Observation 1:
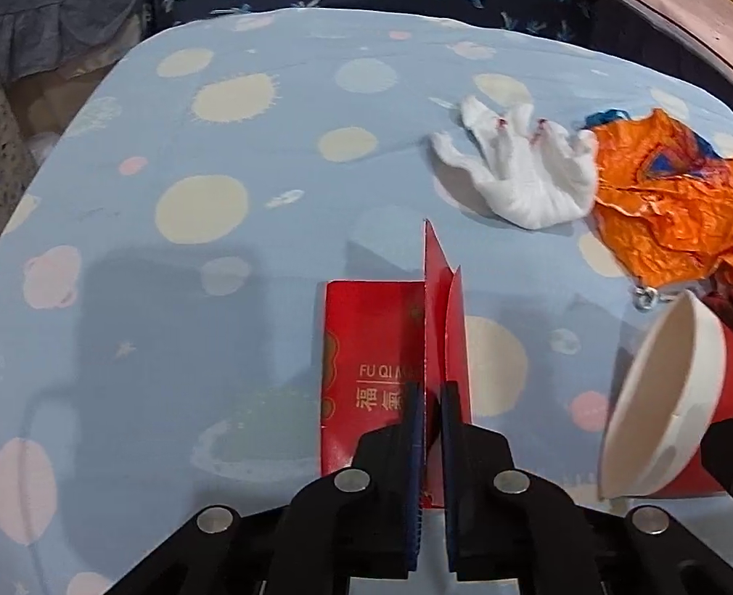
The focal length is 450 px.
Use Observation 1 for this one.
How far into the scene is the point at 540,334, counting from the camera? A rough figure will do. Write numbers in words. eight inches
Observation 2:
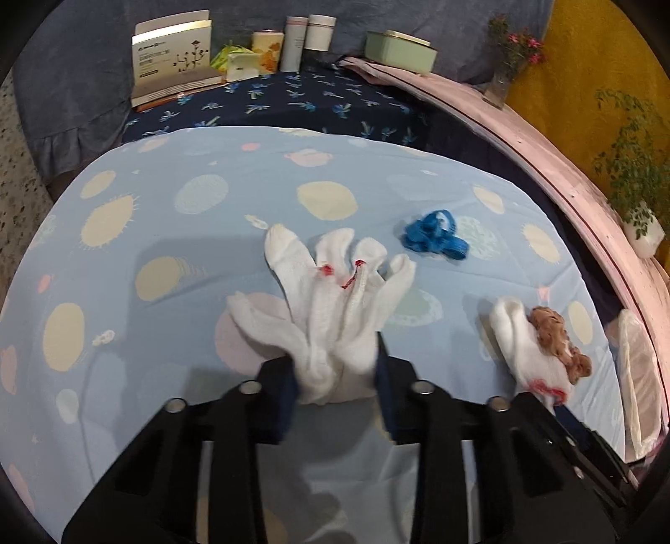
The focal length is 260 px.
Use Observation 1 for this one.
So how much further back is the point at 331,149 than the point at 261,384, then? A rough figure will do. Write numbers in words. three inches
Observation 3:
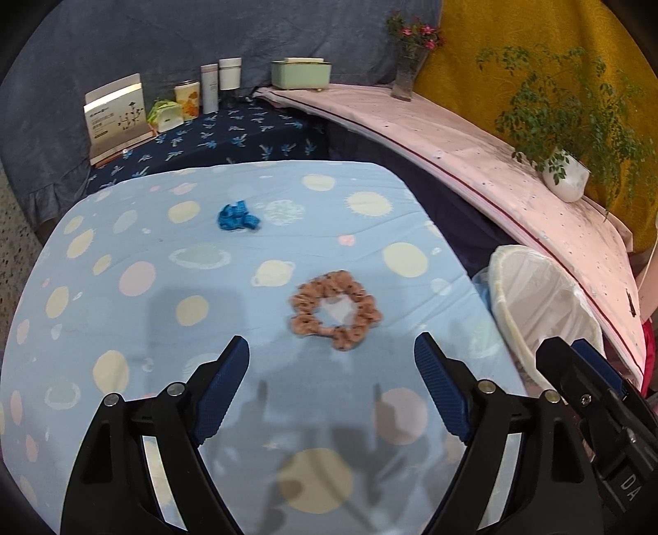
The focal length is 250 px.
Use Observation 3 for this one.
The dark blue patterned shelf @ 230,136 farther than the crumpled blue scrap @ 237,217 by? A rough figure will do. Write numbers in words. eleven inches
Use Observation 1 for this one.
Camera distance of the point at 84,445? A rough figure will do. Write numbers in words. six inches
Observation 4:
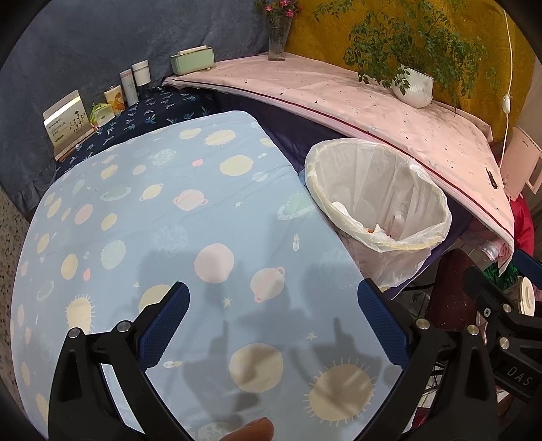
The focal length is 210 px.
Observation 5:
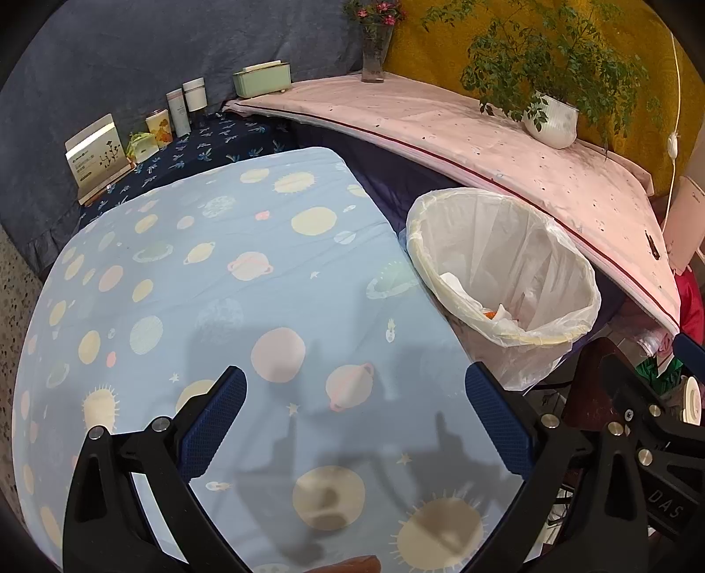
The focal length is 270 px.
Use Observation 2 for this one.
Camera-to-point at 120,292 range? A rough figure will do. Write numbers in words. five inches
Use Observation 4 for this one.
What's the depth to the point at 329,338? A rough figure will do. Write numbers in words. seven inches
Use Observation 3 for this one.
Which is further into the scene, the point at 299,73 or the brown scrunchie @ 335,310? the point at 299,73
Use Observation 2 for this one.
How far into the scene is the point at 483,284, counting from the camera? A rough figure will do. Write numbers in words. seven inches
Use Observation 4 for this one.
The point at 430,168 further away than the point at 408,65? no
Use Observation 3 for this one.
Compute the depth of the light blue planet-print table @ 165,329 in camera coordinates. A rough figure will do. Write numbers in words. seven inches
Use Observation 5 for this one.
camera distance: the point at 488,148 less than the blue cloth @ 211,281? no
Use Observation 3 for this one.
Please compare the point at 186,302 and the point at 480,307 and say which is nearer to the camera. the point at 186,302
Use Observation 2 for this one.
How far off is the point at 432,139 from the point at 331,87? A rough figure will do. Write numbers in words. thirteen inches
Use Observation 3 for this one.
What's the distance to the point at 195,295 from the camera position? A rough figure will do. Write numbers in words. nine inches
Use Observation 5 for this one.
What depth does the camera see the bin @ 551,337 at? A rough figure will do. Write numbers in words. eight inches
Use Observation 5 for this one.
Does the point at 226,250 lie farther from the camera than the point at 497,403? yes
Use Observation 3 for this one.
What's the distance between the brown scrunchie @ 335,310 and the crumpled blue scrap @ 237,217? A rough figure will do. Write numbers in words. six inches
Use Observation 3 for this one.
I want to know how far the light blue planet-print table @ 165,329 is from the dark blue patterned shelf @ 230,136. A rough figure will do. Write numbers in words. twenty-two inches
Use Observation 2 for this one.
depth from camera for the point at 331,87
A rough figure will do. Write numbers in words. twenty-one inches
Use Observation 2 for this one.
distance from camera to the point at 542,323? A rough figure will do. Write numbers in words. five inches
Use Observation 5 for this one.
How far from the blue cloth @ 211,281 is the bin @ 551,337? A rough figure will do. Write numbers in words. thirteen inches
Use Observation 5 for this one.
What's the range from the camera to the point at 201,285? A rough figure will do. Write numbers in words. ten inches
